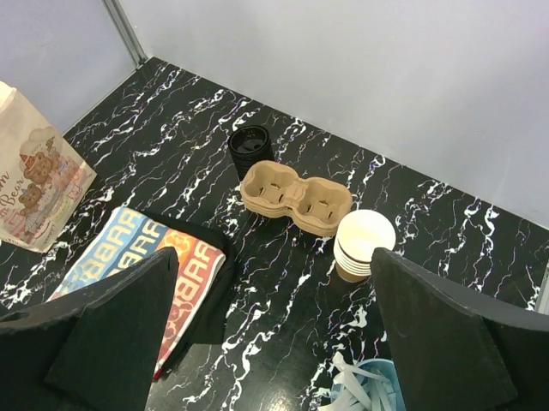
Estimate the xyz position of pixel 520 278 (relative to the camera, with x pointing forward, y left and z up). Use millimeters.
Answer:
(628, -458, -132)

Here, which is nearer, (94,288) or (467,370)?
(467,370)

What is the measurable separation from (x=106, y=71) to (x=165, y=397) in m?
0.86

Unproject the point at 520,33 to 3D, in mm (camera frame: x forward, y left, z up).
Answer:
(441, -321, 233)

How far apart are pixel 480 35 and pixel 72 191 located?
81.3 cm

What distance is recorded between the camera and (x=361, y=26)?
0.56 metres

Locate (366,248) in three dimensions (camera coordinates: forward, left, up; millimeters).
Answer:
(512, -135, -60)

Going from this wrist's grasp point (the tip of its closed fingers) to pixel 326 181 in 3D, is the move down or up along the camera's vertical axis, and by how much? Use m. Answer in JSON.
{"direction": "up", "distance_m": 0.075}

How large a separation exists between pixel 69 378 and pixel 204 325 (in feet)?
1.88

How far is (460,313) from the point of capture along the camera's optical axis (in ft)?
0.26

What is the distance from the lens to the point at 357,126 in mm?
749

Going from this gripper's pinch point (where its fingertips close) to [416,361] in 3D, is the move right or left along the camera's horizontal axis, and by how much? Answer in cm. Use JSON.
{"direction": "right", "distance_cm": 4.4}

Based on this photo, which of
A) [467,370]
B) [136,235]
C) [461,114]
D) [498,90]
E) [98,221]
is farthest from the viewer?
[98,221]

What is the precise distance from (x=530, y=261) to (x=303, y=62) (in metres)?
0.60

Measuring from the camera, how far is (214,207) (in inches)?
29.01

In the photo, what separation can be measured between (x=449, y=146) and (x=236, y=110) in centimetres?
51.2

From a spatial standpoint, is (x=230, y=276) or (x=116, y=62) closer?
(x=230, y=276)

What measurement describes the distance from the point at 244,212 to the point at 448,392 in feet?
2.15

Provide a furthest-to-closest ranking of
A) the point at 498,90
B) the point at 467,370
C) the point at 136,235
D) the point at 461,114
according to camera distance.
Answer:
the point at 136,235, the point at 461,114, the point at 498,90, the point at 467,370

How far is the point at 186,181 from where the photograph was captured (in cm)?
77.3

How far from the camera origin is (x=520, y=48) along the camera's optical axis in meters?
0.45

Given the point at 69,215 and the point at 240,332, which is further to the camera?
the point at 69,215

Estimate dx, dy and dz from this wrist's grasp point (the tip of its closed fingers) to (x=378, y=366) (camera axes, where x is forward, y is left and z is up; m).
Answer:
(0.302, -0.138, -0.195)

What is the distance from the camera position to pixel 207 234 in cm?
68.6

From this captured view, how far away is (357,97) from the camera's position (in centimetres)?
68.1

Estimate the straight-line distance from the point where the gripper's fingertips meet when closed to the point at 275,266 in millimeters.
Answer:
526

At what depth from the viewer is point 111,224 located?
2.249 ft
